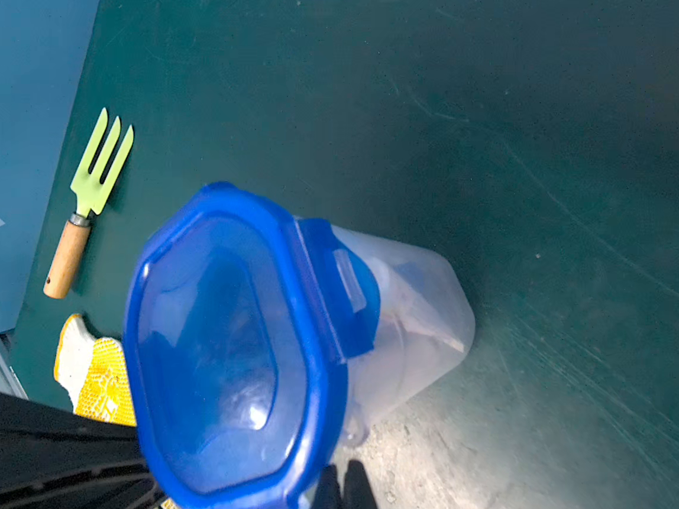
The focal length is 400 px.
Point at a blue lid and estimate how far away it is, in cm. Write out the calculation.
Location: (252, 300)
Endpoints: (181, 505), (289, 214)
Apparent size = sqrt((289 - 181)**2 + (505 - 214)**2) = 310 px
True size ~ 8.5 cm
Distance from the camera = focal length * true size / apparent size = 400 * 8.5 / 310 = 11.0 cm
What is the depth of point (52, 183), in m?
0.511
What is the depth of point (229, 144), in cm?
32.2
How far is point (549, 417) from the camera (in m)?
0.196
